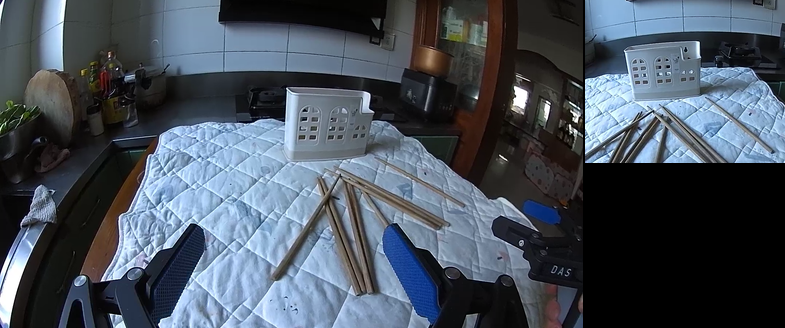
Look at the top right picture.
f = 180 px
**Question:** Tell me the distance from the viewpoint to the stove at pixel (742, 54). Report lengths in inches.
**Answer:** Looks like 37.1in.

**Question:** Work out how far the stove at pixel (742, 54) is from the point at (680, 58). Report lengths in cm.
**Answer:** 60.8cm

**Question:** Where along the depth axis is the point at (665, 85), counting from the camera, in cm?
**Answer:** Looks like 46.3cm.

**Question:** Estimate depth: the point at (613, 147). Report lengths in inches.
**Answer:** About 11.8in from the camera.

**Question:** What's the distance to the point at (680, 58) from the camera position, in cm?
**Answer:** It's about 43.9cm away.

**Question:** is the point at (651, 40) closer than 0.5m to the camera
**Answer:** Nope

